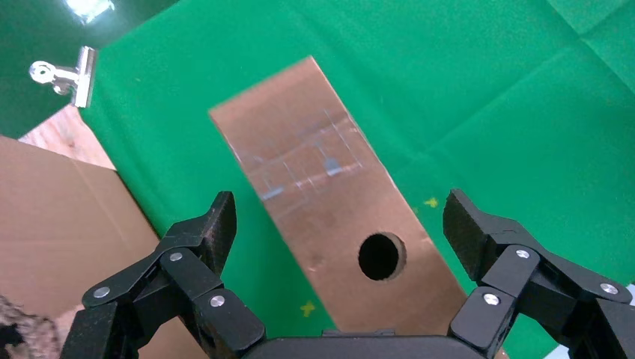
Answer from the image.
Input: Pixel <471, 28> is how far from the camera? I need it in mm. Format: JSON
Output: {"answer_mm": 407}
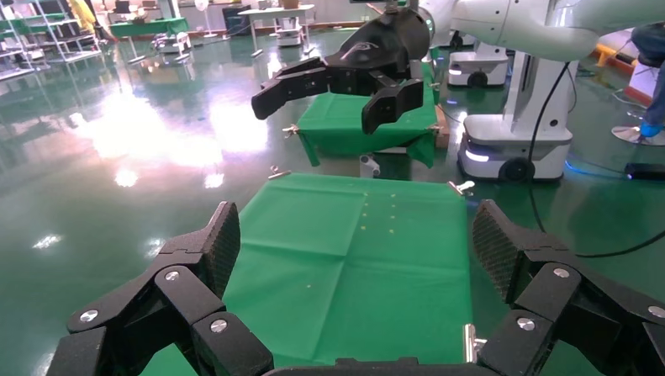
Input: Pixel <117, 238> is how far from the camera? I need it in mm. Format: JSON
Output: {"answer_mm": 2071}
